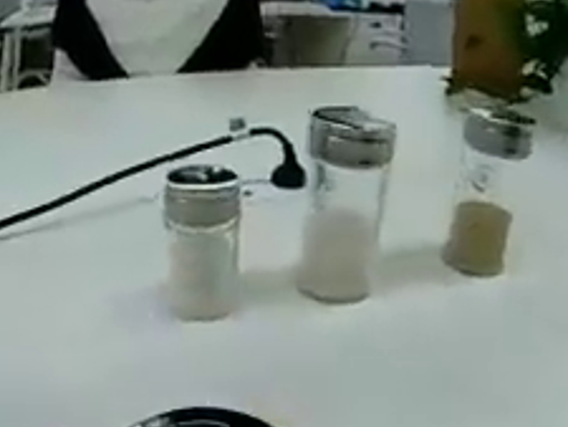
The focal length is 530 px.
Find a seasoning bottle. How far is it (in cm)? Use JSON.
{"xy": [349, 145], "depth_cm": 30.3}
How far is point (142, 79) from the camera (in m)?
1.001
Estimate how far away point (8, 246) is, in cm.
42.1
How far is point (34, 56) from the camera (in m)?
3.485
